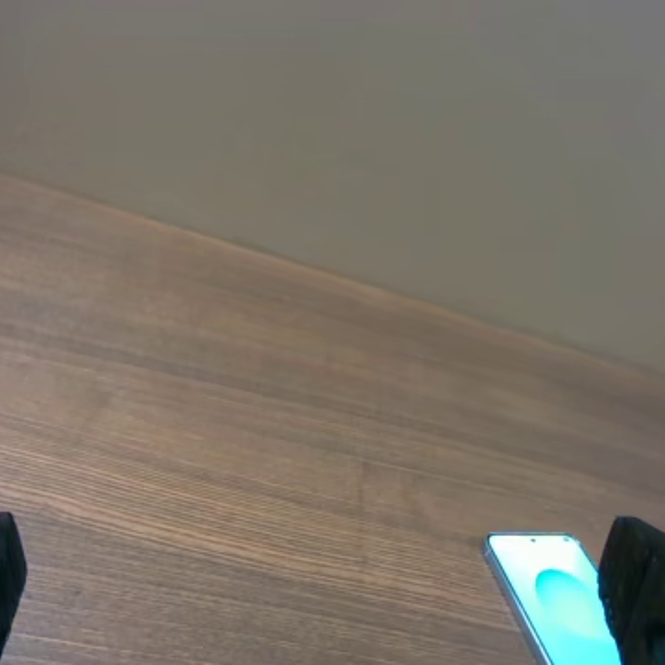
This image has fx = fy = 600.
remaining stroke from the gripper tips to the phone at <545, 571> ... 7 in.
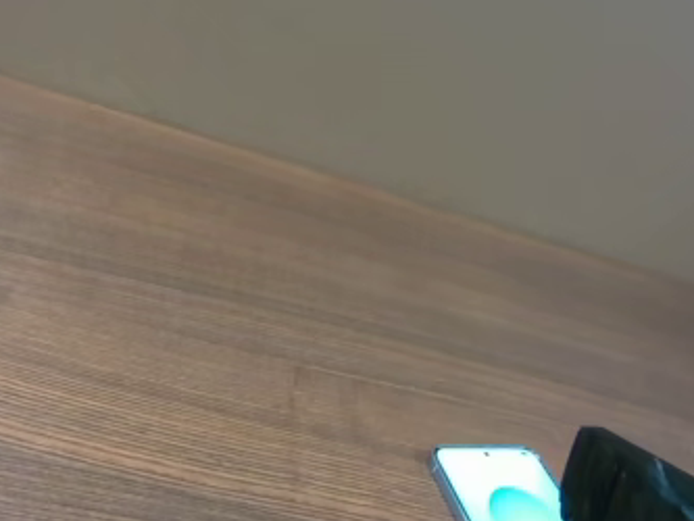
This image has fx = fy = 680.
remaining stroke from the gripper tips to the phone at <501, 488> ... 7 in.
